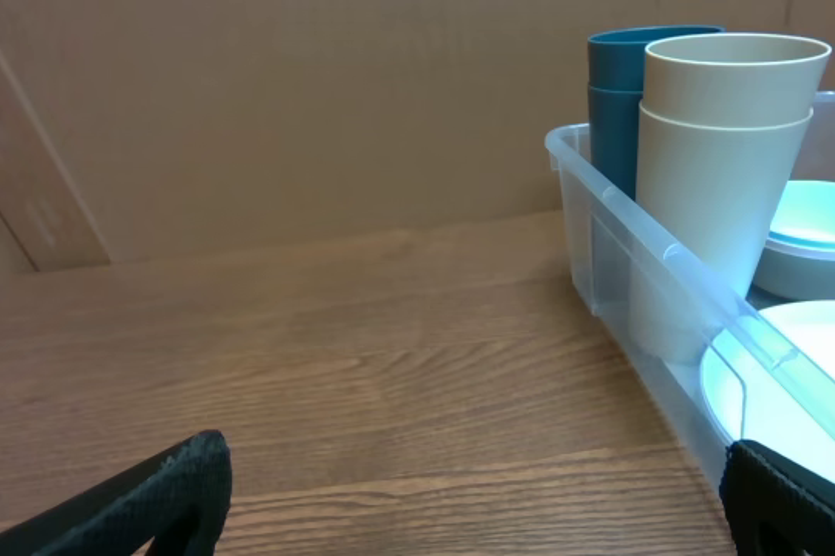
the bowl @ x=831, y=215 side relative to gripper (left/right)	right
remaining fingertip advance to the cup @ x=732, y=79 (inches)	7.4
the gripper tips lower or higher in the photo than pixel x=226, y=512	higher
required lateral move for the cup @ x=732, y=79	right
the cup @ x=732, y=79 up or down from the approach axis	up
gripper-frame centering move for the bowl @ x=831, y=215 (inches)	right by 11.6; down by 2.5
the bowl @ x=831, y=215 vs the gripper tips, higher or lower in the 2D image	higher
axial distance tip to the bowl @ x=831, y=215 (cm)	33.2
